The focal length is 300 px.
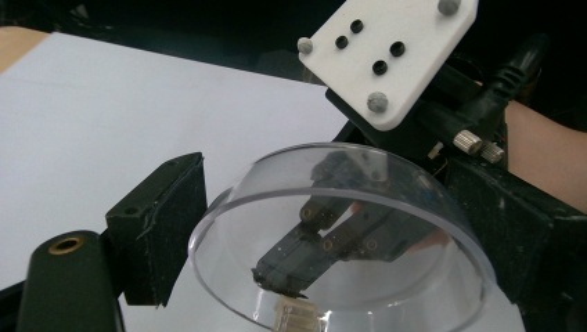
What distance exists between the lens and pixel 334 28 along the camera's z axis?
0.349ft

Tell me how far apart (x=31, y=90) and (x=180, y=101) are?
0.143m

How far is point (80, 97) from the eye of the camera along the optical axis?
297 millimetres

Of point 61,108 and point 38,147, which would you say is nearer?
point 38,147

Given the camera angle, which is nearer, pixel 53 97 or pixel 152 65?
pixel 53 97

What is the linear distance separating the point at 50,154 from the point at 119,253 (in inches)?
10.06

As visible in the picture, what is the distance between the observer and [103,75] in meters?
0.318

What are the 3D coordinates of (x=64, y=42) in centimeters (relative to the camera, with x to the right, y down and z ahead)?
(-26.2, -14.2, 34.1)

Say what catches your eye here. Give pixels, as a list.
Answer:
- lid [417,277]

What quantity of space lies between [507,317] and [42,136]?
0.413 m

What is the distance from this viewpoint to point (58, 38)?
13.55 inches

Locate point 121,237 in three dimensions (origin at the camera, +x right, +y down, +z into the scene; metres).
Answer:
(-0.039, 0.016, 0.067)

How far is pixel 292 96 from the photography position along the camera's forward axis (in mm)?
337

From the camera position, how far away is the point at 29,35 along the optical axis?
0.341m

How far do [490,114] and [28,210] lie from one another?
0.301 m

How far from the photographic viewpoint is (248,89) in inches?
13.19

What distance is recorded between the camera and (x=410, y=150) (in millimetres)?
116

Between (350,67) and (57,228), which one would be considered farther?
(57,228)
